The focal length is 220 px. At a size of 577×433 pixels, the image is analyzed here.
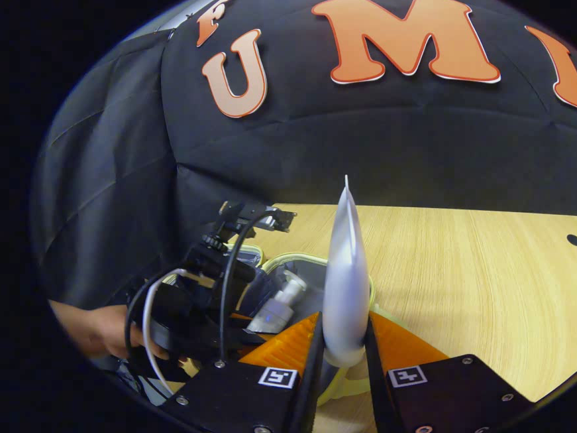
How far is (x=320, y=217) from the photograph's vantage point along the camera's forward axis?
1.997 ft

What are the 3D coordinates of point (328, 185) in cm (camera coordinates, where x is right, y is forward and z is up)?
(11.1, 59.1, 9.9)

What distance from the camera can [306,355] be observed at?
87 mm

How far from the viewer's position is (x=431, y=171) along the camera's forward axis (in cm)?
40.3

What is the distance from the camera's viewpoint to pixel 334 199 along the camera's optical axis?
24.18 inches

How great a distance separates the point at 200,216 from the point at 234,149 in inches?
12.30

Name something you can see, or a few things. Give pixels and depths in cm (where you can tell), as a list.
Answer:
- white tube (346, 268)
- pump bottle (281, 302)
- table (477, 275): 26.1 cm

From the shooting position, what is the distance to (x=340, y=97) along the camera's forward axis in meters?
0.399

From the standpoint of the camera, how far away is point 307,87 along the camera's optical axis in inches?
16.54

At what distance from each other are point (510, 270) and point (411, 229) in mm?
265

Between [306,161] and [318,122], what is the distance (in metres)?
0.133

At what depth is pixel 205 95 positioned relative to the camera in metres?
0.564

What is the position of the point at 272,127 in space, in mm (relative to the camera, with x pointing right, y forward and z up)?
(-56, 542, 274)

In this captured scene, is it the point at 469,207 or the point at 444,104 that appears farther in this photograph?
the point at 469,207

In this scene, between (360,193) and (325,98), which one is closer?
(325,98)

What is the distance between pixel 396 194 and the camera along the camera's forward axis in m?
0.498

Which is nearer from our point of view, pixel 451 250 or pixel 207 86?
pixel 451 250

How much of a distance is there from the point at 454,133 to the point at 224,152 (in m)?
0.682
